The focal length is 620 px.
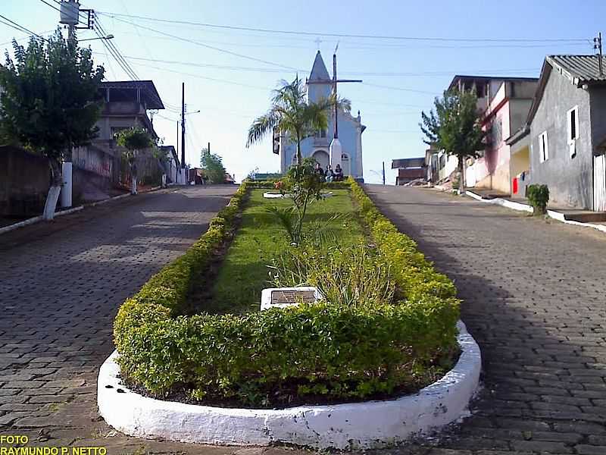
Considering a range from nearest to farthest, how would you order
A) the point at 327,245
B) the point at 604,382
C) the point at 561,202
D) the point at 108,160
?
the point at 604,382, the point at 327,245, the point at 561,202, the point at 108,160

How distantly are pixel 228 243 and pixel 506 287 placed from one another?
5630mm

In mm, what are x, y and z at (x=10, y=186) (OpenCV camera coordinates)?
(-7881, -1114, 16609)

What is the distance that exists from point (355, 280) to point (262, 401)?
2131 millimetres

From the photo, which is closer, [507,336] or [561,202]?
[507,336]

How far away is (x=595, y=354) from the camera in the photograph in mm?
5453

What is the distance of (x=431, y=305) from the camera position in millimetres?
4664

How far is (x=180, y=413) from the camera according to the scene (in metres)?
3.94

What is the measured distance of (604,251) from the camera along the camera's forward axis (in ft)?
36.5

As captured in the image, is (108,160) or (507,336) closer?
(507,336)

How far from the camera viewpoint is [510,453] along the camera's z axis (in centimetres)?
367

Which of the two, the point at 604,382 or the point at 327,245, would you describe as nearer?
the point at 604,382

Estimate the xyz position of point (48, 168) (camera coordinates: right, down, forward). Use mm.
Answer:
(-7605, -1751, 18359)

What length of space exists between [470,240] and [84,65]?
1138 centimetres

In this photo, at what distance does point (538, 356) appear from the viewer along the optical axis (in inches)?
214

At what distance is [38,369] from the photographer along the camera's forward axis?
5.50 metres

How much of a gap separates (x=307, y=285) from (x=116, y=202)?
18.3 meters

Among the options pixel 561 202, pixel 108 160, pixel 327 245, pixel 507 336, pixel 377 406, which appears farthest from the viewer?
pixel 108 160

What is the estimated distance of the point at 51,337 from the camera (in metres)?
6.49

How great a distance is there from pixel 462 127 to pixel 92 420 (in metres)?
27.4

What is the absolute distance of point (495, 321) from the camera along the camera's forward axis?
659 cm

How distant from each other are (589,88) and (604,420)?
15194 mm

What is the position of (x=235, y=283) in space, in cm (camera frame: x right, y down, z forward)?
(-89, 74, 808)
